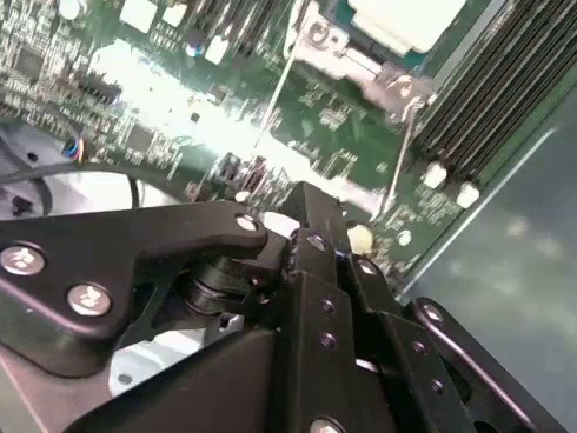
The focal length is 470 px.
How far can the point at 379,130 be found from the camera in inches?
9.02

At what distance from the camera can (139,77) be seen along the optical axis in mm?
219

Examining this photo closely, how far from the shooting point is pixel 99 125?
23.1 centimetres

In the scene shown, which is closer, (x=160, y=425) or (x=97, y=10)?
(x=160, y=425)

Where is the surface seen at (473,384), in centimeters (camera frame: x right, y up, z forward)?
(4.2, -3.8, 10.3)

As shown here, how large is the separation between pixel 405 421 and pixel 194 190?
18.9cm

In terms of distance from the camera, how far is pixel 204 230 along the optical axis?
0.333 feet

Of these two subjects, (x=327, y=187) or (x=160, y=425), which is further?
(x=327, y=187)

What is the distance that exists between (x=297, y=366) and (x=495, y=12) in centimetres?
19.6

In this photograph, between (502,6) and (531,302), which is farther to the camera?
(531,302)

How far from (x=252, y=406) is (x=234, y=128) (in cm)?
17.9

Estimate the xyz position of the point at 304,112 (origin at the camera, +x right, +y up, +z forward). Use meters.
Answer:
(0.007, 0.049, 0.225)

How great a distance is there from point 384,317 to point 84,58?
18.9 centimetres

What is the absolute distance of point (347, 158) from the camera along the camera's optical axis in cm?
23.6

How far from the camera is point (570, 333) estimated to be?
271mm

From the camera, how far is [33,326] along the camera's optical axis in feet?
0.20

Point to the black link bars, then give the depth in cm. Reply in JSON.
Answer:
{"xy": [117, 265], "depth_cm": 7.7}

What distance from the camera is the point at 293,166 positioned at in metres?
0.24
